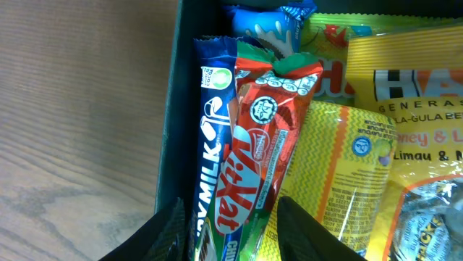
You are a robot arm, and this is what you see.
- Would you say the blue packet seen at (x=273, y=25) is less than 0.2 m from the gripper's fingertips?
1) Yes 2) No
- 1
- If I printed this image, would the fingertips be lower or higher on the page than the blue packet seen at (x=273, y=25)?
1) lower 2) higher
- 1
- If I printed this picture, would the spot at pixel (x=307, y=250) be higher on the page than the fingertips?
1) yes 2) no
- 2
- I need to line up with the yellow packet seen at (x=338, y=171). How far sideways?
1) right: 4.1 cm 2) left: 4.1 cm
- 1
